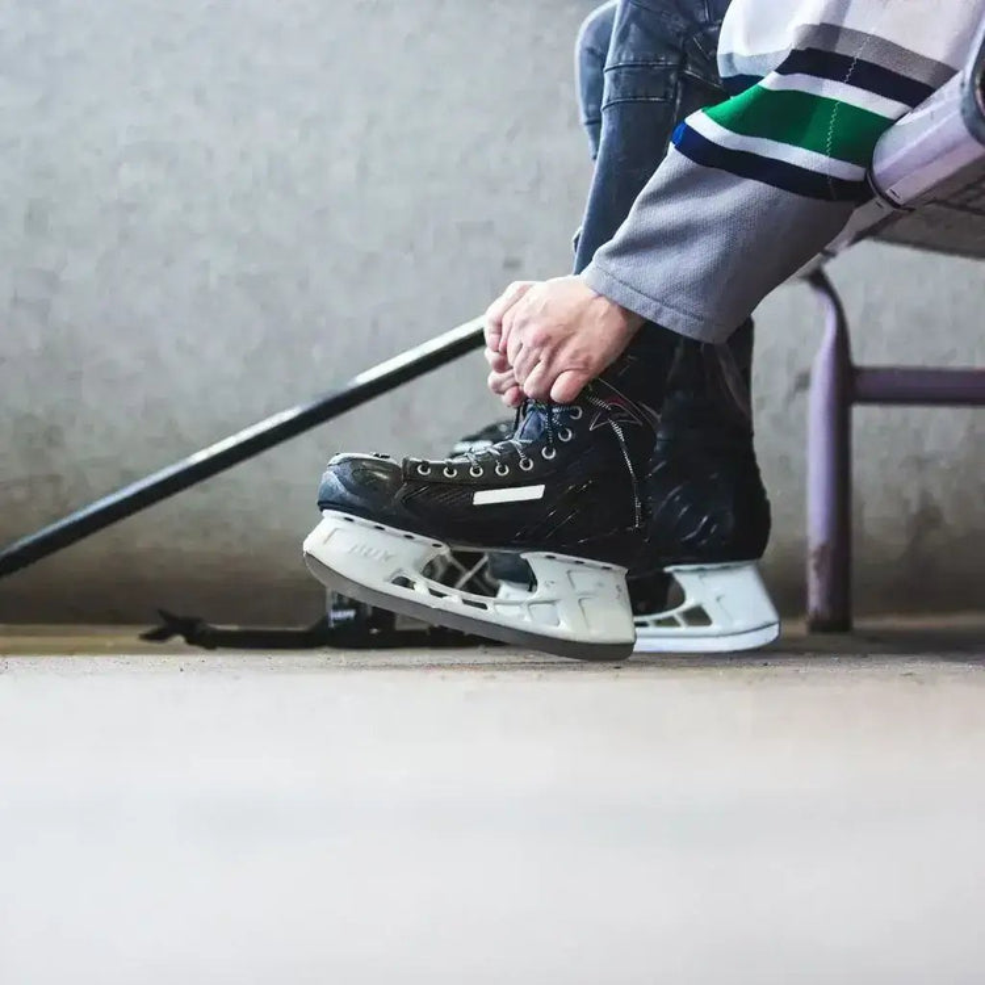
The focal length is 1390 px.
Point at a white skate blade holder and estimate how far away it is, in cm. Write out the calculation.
Pixel: (519, 620)
Edges: (304, 549), (634, 631)
Span in the image = sqrt((634 - 304)**2 + (631 - 549)**2) = 340 px
Real span ~ 27.9 cm
Depth = focal length * real span / span in the image = 1390 * 27.9 / 340 = 114.1 cm
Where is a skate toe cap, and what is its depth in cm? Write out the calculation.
Pixel: (359, 482)
Edges: (318, 490), (401, 474)
Span in the image = sqrt((401 - 318)**2 + (490 - 474)**2) = 85 px
Real span ~ 6.8 cm
Depth = focal length * real span / span in the image = 1390 * 6.8 / 85 = 111.2 cm
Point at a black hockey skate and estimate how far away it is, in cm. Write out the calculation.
Pixel: (504, 514)
Edges: (307, 564), (641, 495)
Span in the image = sqrt((641 - 307)**2 + (564 - 495)**2) = 341 px
Real span ~ 27.9 cm
Depth = focal length * real span / span in the image = 1390 * 27.9 / 341 = 113.7 cm
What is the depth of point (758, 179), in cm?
101.0
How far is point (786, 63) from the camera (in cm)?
99.0
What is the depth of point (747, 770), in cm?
80.1
